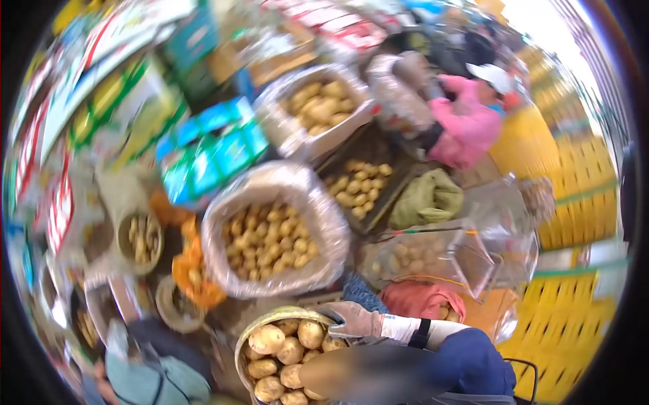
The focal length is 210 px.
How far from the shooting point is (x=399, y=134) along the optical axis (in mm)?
1226

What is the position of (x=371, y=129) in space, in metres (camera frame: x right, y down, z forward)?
(0.319, -0.397, 1.200)

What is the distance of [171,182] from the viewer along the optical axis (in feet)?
2.234

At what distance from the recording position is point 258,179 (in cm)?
78.6

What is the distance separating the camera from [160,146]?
0.705 metres

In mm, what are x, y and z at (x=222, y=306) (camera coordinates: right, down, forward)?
(-493, 567, 857)

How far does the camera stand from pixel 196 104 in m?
1.130

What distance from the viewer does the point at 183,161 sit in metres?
0.697

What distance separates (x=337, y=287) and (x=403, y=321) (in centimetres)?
75.2

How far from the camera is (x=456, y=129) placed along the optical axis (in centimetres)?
94.6

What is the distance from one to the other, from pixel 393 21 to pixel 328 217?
1.519m

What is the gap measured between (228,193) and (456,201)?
3.359 feet

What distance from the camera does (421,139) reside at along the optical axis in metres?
1.232

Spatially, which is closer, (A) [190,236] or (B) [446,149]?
(A) [190,236]

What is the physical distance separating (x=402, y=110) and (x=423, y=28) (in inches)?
42.76

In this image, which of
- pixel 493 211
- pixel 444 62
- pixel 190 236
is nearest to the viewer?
pixel 493 211

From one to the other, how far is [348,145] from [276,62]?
0.599 meters

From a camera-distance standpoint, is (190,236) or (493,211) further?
(190,236)

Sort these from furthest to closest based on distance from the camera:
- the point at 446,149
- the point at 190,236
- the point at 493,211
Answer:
the point at 446,149 → the point at 190,236 → the point at 493,211

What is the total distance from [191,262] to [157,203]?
1.378ft

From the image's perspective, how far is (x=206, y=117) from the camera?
30.35 inches

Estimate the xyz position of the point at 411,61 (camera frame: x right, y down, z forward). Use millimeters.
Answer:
(582, -844, 1024)
